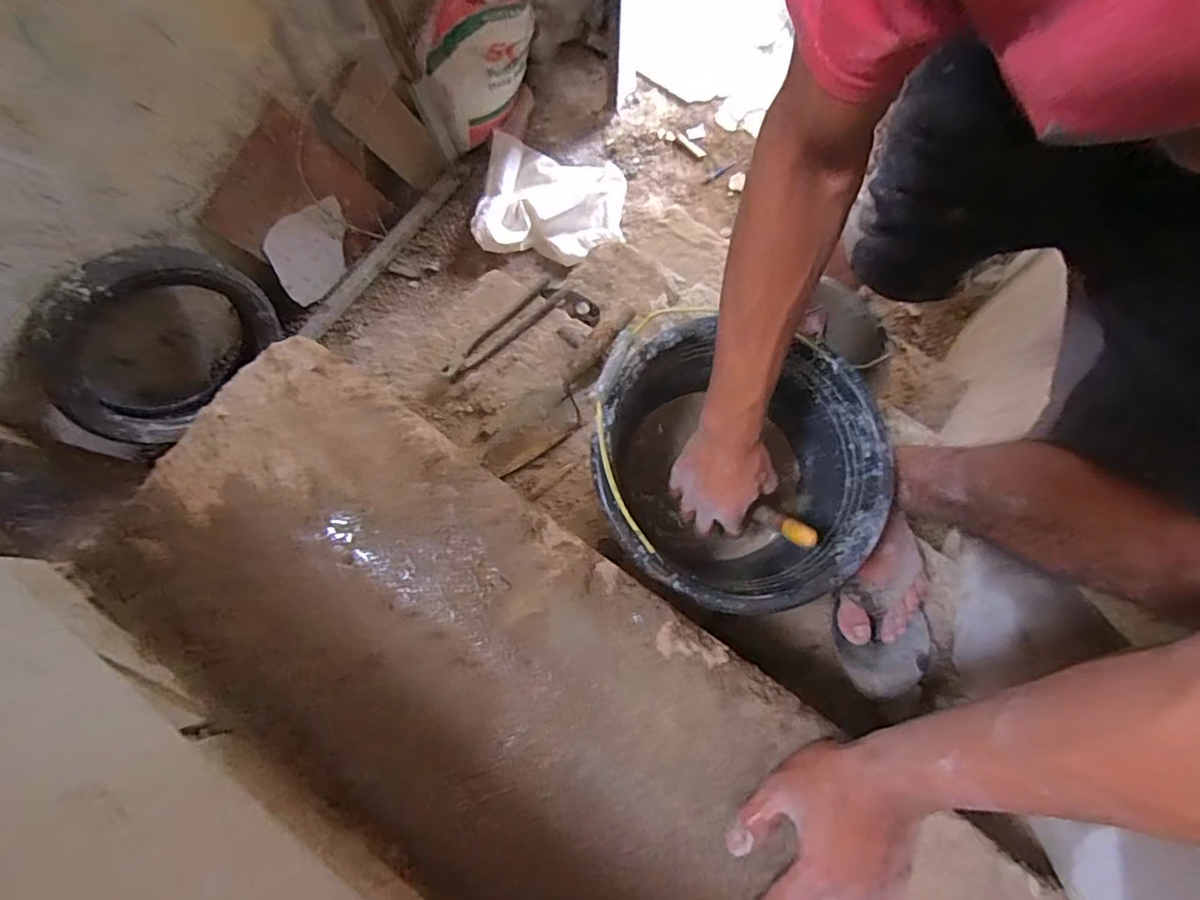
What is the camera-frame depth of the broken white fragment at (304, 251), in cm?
151.8
